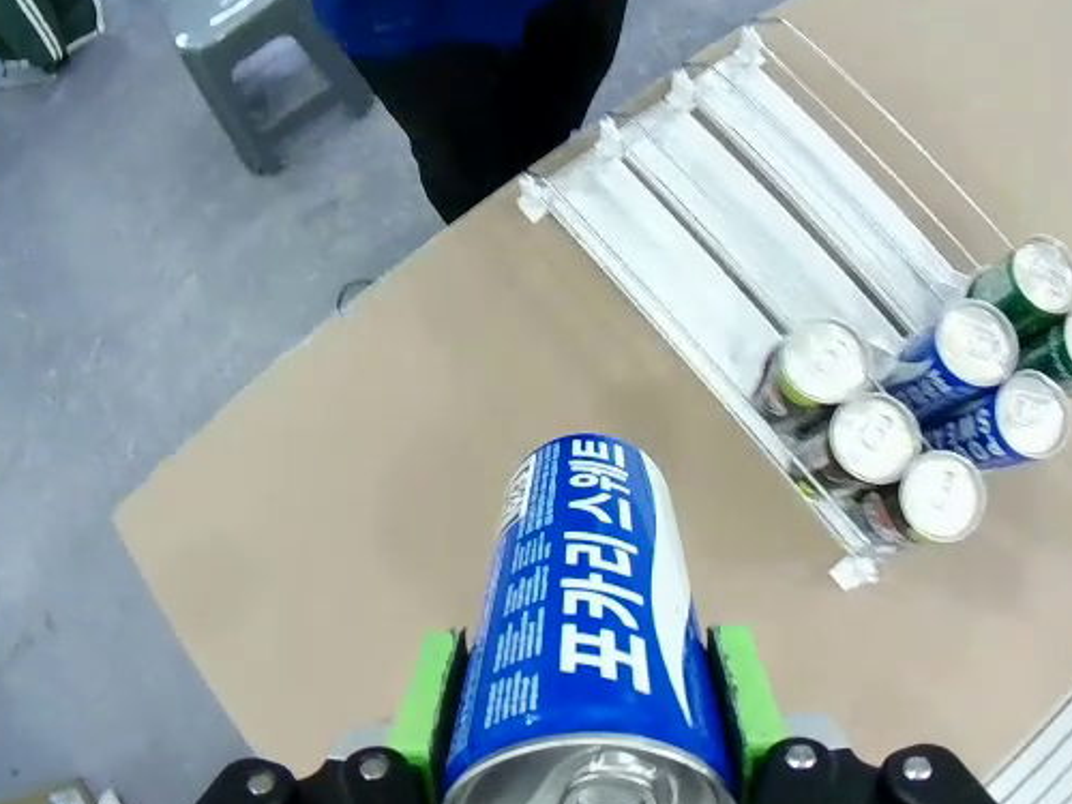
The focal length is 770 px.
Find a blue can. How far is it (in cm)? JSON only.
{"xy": [590, 772], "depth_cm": 10.2}
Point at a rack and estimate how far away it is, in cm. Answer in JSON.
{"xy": [727, 206], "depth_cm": 56.5}
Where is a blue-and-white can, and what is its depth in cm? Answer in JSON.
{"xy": [1013, 425], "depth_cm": 39.2}
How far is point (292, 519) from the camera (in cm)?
54.5
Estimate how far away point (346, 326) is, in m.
0.569
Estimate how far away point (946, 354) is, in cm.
40.2
